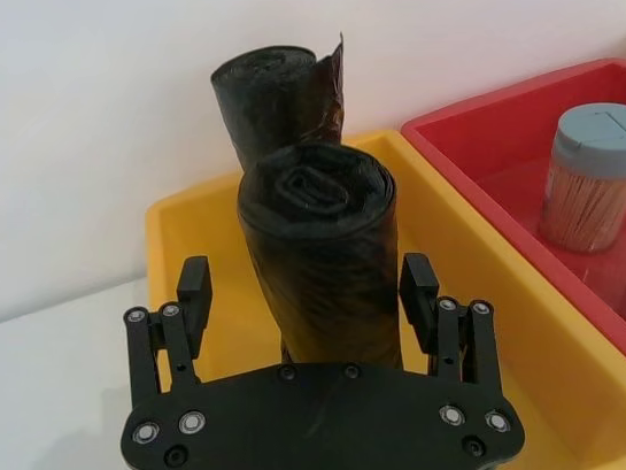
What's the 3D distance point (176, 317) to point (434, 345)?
Around 0.085 m, point to point.
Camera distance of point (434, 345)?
Around 0.149 m.
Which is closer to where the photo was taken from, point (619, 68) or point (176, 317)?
Going with point (176, 317).
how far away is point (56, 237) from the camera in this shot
About 0.339 m.
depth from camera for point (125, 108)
Depth: 0.290 m.
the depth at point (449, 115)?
The camera is 0.360 m from point (449, 115).
